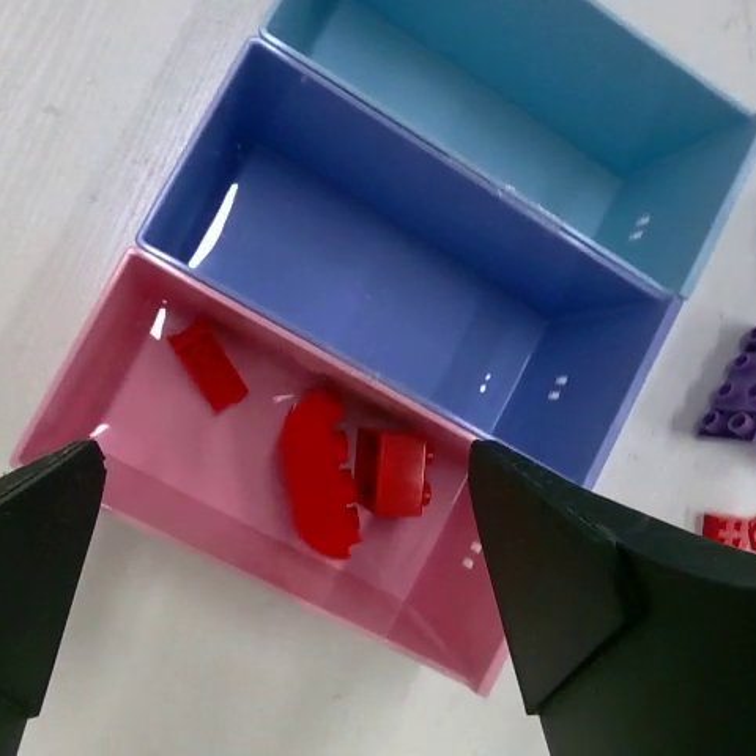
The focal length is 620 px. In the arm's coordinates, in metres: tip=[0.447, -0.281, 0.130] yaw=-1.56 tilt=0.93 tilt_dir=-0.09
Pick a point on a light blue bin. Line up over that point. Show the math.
Light blue bin: pixel (541, 93)
Going straight down, the gripper lands at: (256, 435)
Offset right in the picture ≈ 0.117 m
Offset up in the picture ≈ 0.141 m
Picture right, in the arm's axes = (cos(yaw), sin(yaw)) = (cos(-1.56), sin(-1.56)) = (0.011, -1.000)
Picture up, in the arm's axes = (-sin(yaw), cos(yaw)) = (1.000, 0.011)
Move = offset right × picture right + offset up × picture up = 0.117 × (0.011, -1.000) + 0.141 × (1.000, 0.011) = (0.142, -0.115) m
New position = tip + move = (0.447, -0.281) + (0.142, -0.115) = (0.589, -0.396) m
Length of the move = √(0.142² + (-0.115)²) = 0.183 m
Lined up before moving (within 0.02 m)? 0.183 ≥ 0.02, so no
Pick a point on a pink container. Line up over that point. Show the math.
Pink container: pixel (194, 473)
Going straight down, the gripper lands at: (256, 435)
Offset right in the picture ≈ -0.025 m
Offset up in the picture ≈ -0.015 m
Picture right, in the arm's axes = (cos(yaw), sin(yaw)) = (cos(-1.56), sin(-1.56)) = (0.011, -1.000)
Picture up, in the arm's axes = (-sin(yaw), cos(yaw)) = (1.000, 0.011)
Move = offset right × picture right + offset up × picture up = -0.025 × (0.011, -1.000) + (-0.015) × (1.000, 0.011) = (-0.015, 0.025) m
New position = tip + move = (0.447, -0.281) + (-0.015, 0.025) = (0.432, -0.256) m
Length of the move = √((-0.015)² + 0.025²) = 0.029 m
Lined up before moving (within 0.02 m)? 0.029 ≥ 0.02, so no
